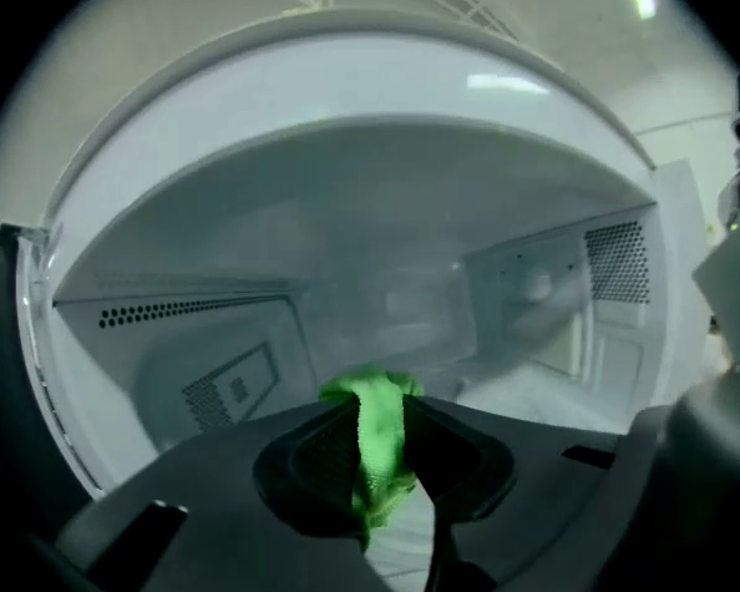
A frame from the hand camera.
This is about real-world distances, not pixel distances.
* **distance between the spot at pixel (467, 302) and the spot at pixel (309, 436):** 12.5 inches
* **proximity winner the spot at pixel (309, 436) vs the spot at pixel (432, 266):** the spot at pixel (309, 436)
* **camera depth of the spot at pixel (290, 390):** 9.3 inches
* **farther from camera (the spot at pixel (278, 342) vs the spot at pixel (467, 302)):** the spot at pixel (467, 302)
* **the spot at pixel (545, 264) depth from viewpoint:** 5.9 inches
